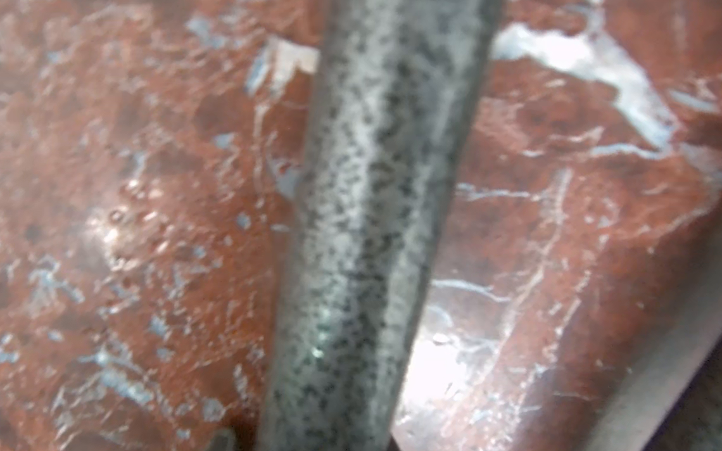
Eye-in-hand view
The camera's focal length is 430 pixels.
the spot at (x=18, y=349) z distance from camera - 3.1 in
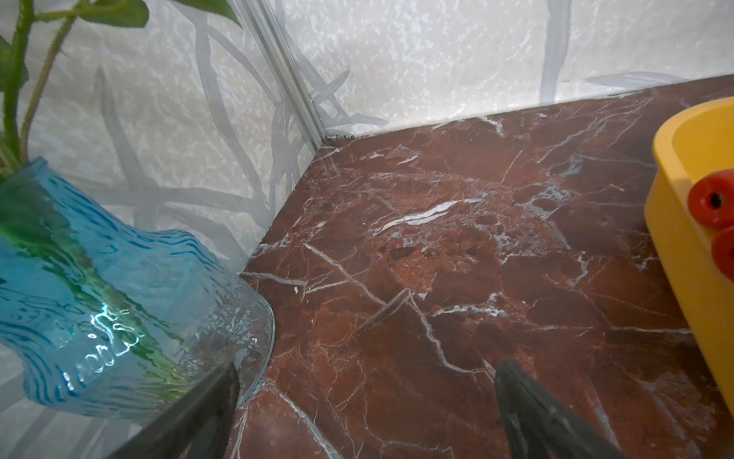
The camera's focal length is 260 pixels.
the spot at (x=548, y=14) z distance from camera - 12.3 in
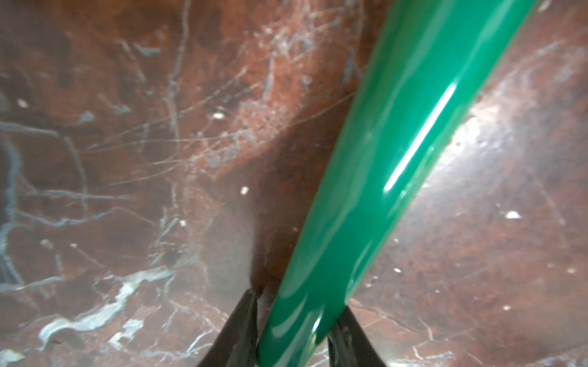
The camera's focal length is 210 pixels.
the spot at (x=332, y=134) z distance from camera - 2.6 in
